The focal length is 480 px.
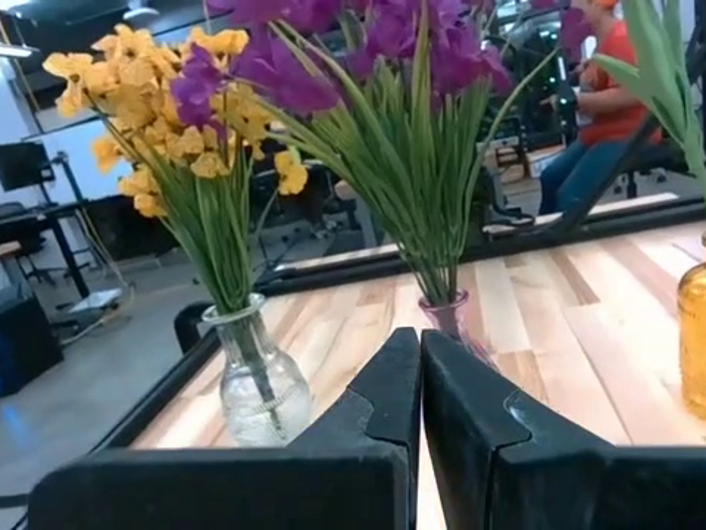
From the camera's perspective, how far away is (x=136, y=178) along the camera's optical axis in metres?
0.35

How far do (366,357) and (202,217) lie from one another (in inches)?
10.38

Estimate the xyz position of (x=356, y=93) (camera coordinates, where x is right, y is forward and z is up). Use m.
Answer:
(0.002, 0.278, 0.100)

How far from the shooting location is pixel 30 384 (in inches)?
121.19

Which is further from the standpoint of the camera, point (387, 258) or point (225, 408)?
point (387, 258)

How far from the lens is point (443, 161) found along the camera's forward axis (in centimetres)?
30.6

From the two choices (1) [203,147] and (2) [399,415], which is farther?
(1) [203,147]

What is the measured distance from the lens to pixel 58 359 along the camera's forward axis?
3.31 m

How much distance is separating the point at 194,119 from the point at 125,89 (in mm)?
68

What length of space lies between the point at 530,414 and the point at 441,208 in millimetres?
267

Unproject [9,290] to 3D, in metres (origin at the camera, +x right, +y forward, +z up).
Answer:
(-2.385, 3.388, -0.179)

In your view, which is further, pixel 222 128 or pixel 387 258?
pixel 387 258

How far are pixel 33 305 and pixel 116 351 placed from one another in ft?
1.98

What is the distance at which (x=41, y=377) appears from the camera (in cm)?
317.2

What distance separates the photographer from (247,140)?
0.34m

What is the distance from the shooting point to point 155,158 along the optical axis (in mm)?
339

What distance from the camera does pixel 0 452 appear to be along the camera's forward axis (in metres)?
2.34
